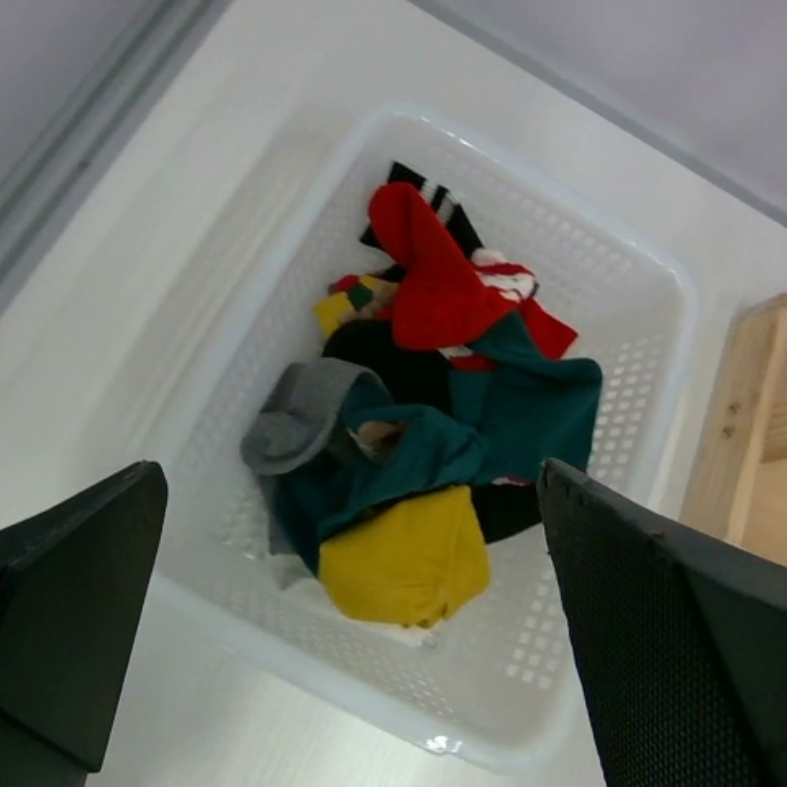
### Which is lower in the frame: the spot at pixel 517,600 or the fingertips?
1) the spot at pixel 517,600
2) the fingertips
1)

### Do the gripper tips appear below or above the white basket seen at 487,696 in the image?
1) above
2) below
1)

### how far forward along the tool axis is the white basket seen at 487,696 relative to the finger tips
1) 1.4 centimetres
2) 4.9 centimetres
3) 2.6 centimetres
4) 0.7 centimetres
3)

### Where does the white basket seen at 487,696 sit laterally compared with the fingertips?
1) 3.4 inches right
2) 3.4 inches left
1)

